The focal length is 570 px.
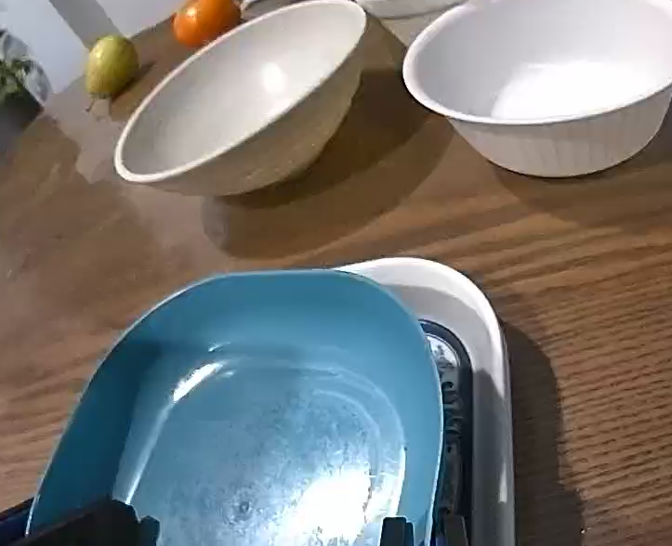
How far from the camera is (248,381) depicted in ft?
0.58

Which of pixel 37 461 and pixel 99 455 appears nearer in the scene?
pixel 99 455

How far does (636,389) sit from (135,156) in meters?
0.26

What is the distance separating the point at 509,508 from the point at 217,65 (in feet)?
0.96

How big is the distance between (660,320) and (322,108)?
156mm

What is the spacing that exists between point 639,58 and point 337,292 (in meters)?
0.17

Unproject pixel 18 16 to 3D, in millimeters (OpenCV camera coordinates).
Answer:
(-836, -703, 1227)

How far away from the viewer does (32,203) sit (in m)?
0.48

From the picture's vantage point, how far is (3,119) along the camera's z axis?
4.353 ft

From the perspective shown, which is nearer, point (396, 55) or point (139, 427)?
point (139, 427)

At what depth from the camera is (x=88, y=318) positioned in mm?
309

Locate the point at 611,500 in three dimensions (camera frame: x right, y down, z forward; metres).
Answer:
(0.075, 0.061, 0.135)

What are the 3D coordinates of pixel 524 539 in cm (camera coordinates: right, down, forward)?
(5.1, 7.3, 13.9)

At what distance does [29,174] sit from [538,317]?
56.2 cm

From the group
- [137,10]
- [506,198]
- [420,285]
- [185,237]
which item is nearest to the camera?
[420,285]

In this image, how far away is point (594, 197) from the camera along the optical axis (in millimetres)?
203

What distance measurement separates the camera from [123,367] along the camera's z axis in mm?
186

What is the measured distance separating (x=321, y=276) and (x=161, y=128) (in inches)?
7.81

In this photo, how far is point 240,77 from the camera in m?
0.33

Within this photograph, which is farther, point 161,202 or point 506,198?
point 161,202

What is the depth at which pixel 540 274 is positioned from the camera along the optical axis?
0.630 ft

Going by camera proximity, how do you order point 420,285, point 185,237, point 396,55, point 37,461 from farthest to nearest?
1. point 396,55
2. point 185,237
3. point 37,461
4. point 420,285

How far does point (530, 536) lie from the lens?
139mm
